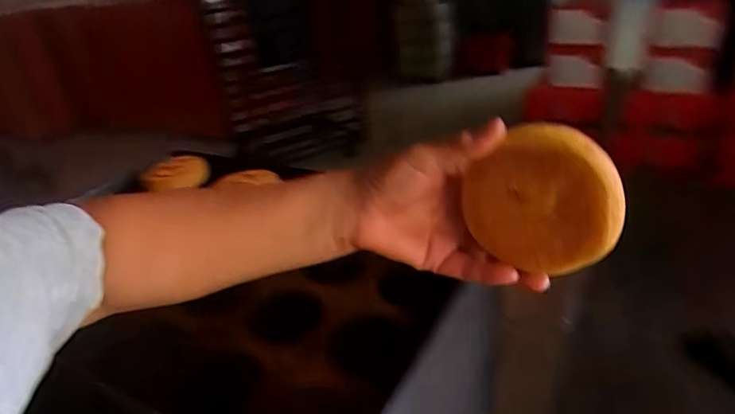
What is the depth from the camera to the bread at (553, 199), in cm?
30.9
